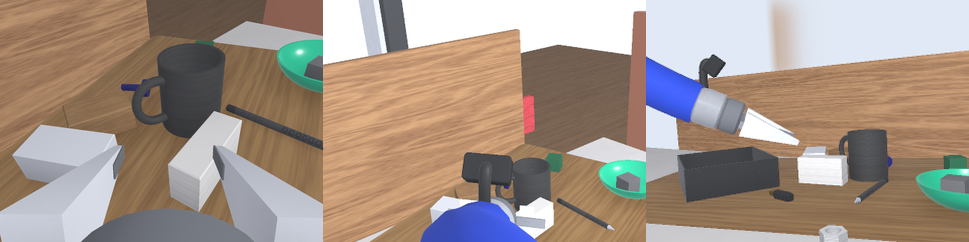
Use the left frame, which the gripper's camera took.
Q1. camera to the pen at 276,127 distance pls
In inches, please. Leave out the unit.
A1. 11.1

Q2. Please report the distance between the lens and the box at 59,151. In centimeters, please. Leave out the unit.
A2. 23.5

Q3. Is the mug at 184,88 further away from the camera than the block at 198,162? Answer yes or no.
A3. yes

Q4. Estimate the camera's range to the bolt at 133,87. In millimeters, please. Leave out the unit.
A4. 352

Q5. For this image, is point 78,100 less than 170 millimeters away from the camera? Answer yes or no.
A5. no

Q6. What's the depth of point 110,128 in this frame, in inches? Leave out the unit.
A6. 11.5

